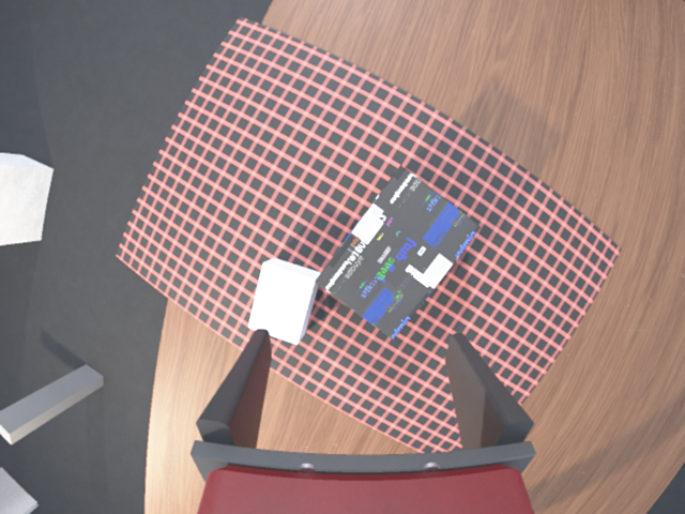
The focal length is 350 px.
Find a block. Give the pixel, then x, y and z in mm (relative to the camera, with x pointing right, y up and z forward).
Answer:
(284,300), at (-47, -35, 279)

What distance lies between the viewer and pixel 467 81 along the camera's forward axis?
0.885ft

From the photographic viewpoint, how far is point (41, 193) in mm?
1052

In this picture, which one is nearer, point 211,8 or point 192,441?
point 192,441

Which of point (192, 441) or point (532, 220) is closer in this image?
point (532, 220)

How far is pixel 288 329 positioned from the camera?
0.282 m

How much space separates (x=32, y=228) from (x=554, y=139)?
167.9cm

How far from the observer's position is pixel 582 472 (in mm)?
300

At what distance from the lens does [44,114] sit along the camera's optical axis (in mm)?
1060

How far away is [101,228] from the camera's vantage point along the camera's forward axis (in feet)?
3.532

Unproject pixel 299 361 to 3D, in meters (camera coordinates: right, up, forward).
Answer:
(-0.040, -0.097, 0.317)

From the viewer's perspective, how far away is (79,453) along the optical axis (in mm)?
1270

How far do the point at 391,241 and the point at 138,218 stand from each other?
0.844 ft

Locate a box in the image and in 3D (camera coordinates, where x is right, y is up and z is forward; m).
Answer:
(397, 253), at (0.038, 0.003, 0.243)

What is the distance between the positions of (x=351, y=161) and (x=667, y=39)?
417mm

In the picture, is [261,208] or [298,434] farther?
[298,434]

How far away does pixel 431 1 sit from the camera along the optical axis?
262mm

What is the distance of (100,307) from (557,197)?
1428mm

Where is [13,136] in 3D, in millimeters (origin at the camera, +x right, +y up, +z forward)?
(-1594, 583, 1098)
